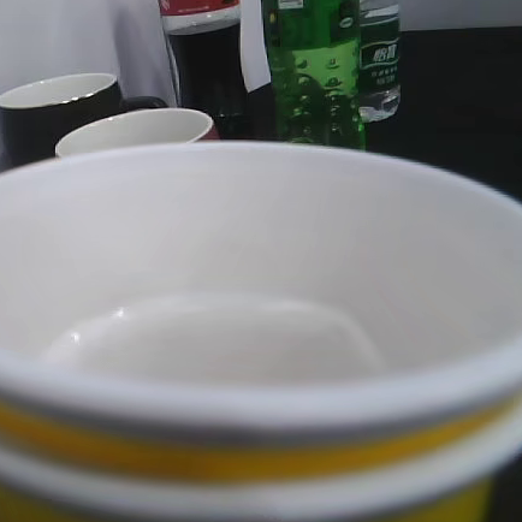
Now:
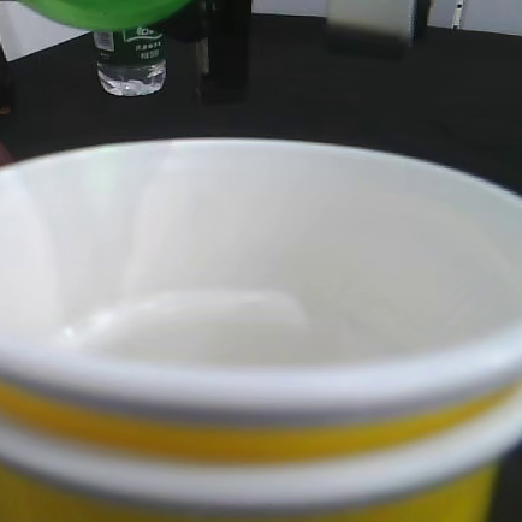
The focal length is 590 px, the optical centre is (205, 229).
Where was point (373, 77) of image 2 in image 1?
out of view
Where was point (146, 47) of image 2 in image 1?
[382, 73]
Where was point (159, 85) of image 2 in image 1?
[393, 111]
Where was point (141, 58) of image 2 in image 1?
[377, 84]
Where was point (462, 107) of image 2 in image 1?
out of view
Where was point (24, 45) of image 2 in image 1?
[253, 79]
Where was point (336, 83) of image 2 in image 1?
out of view
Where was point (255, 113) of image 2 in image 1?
[506, 135]
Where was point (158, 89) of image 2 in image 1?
[392, 114]
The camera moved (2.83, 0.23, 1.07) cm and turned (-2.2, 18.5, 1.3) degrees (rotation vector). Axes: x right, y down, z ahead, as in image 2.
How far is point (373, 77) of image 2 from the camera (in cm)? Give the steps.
In image 1: out of view, so can't triangulate
Depth by eye ≈ 51.7 cm
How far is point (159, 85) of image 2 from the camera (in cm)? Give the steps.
In image 1: (393, 111)
Lens distortion: small
With the camera's turn undone = (393, 111) rotated by (2.2, -18.5, -1.3) degrees = (194, 91)
Disparity in x = 194 - 159 = 35 px
Pixels from centre = 194 - 205 = -11 px
Depth = (focal length · move right - pixels from centre · move ahead) / disparity = (590 · 2.83 - (-11) · 1.07) / 35 = (1669.7 - (-11.77)) / 35 = 1681.47 / 35 = 48.0 cm
